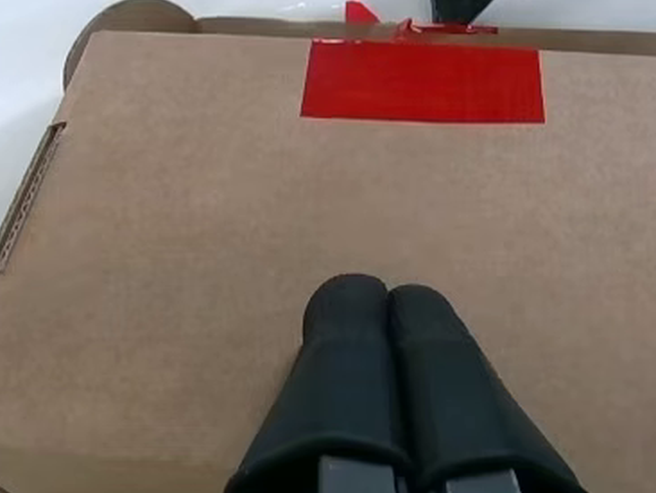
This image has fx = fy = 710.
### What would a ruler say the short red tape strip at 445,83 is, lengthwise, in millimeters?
45 mm

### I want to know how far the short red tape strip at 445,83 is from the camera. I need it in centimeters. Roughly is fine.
13 cm

